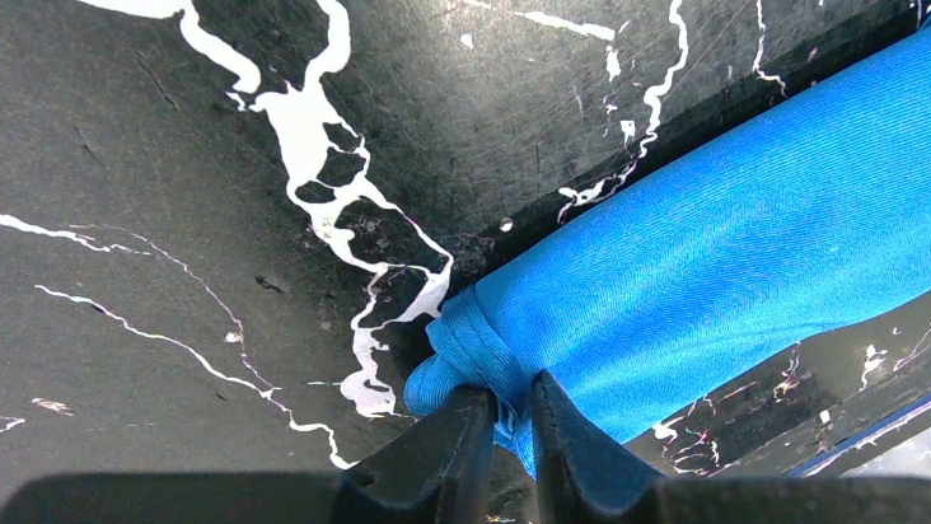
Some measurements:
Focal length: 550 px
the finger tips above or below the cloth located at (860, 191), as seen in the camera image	Below
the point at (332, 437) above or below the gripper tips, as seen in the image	Below
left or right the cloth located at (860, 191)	Right
